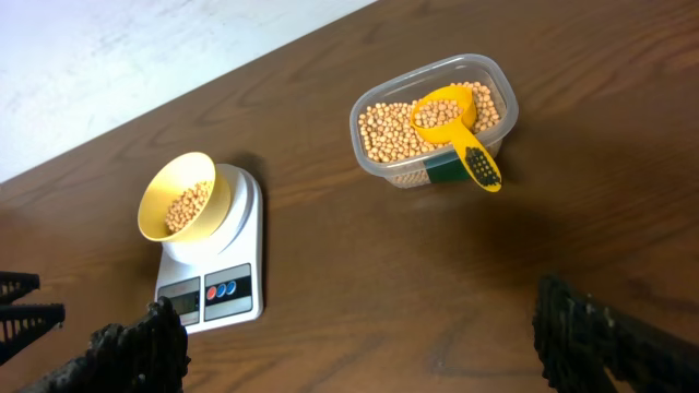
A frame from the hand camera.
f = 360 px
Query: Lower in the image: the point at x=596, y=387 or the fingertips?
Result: The point at x=596, y=387.
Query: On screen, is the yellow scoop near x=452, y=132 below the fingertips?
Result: No.
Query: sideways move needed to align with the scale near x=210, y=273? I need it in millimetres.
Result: 166 millimetres to the left.
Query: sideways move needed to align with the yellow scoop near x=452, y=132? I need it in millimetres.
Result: 95 millimetres to the right.
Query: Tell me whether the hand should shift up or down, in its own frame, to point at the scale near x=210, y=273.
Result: Down.
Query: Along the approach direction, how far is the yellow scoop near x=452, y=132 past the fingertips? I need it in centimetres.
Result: About 24.5 centimetres.
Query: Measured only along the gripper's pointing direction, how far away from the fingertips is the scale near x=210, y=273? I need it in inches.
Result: About 10.9 inches.
